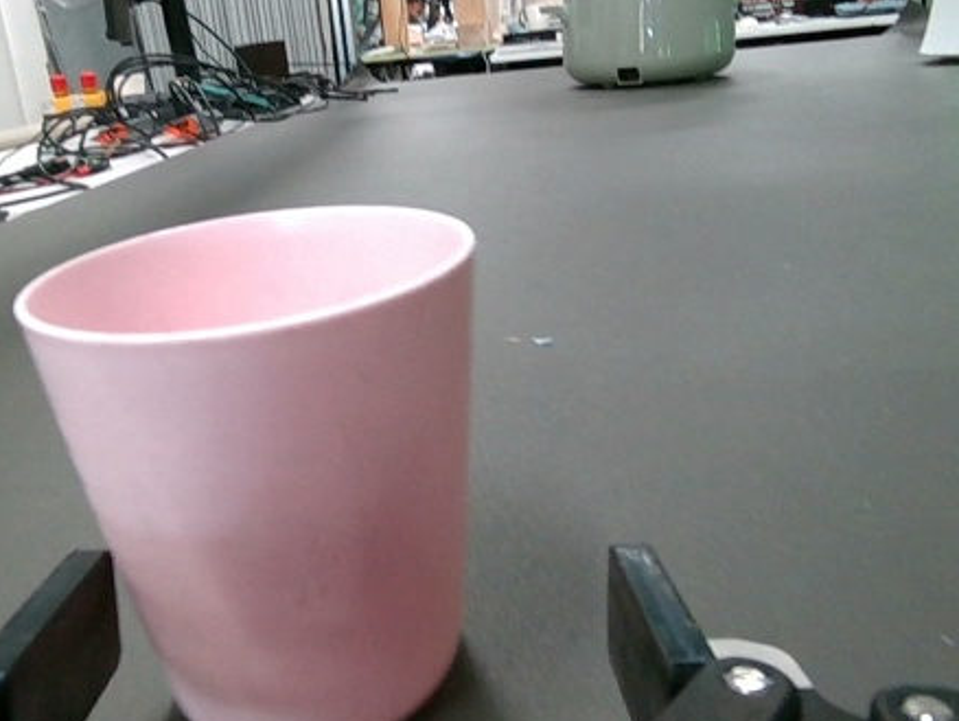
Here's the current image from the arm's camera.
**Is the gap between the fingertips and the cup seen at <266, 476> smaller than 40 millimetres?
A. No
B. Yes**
A.

